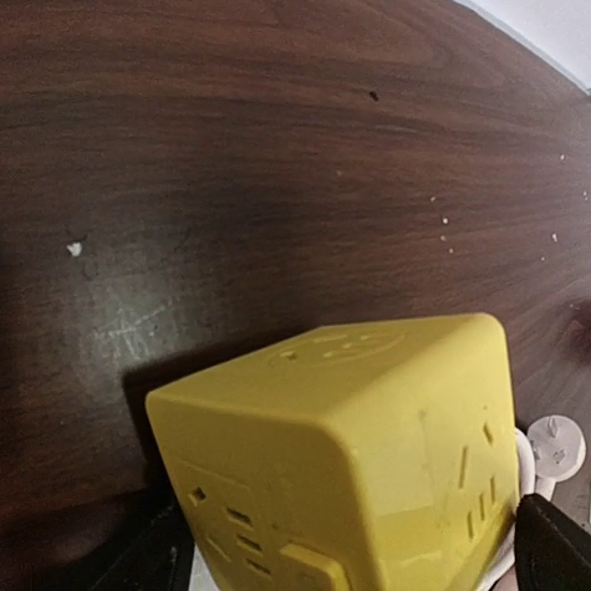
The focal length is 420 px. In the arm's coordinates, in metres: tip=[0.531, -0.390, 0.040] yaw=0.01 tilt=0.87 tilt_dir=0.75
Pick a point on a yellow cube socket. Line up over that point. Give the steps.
Yellow cube socket: pixel (340, 459)
Going straight down, the gripper lands at: (353, 522)
Gap right in the picture ~ -0.030 m
Gap up in the picture ~ 0.027 m
Picture right, in the arm's axes = (cos(yaw), sin(yaw)) = (cos(0.01), sin(0.01)) = (1.000, 0.010)
Picture up, in the arm's axes = (-sin(yaw), cos(yaw)) = (-0.010, 1.000)
Move = gap right * picture right + gap up * picture up = -0.030 * (1.000, 0.010) + 0.027 * (-0.010, 1.000) = (-0.030, 0.027) m
Target = tip + move = (0.531, -0.390) + (-0.030, 0.027) = (0.501, -0.363) m
Length of the move = sqrt((-0.030)**2 + 0.027**2) = 0.040 m
Lined up before the move (within 0.02 m)? 0.040 >= 0.02, so no
